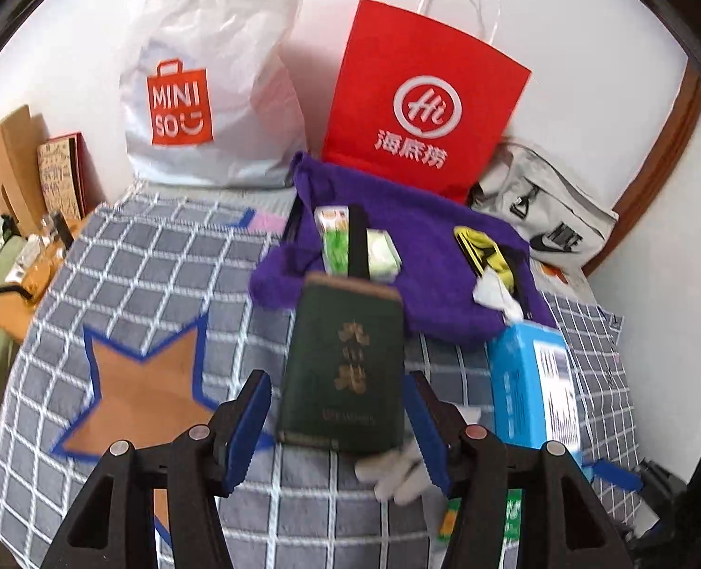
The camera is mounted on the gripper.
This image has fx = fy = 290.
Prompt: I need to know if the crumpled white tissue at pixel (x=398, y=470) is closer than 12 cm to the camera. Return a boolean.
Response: false

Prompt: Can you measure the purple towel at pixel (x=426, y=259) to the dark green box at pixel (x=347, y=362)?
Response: approximately 21.1 cm

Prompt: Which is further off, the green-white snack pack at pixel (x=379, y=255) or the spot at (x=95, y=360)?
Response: the green-white snack pack at pixel (x=379, y=255)

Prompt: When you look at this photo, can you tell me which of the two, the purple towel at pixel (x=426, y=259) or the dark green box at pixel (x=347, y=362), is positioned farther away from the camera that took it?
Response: the purple towel

